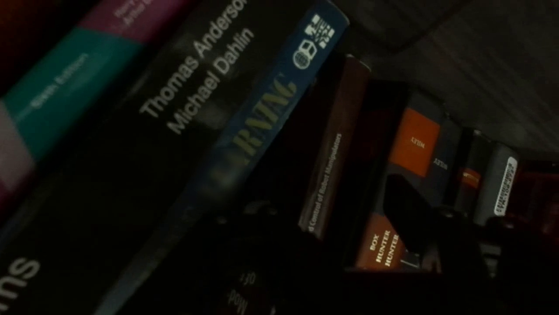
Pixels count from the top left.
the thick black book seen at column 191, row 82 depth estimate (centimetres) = 11.5
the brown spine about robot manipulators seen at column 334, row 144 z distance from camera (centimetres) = 18.7
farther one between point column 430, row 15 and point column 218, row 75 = point column 430, row 15
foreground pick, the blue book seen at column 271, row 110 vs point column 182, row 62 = point column 182, row 62
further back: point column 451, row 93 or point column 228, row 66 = point column 451, row 93
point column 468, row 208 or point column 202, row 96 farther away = point column 468, row 208
